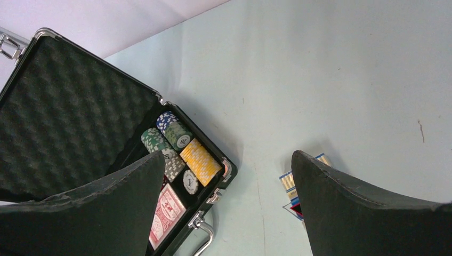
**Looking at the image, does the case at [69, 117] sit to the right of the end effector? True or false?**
false

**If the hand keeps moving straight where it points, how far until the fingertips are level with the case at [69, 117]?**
approximately 17.9 cm

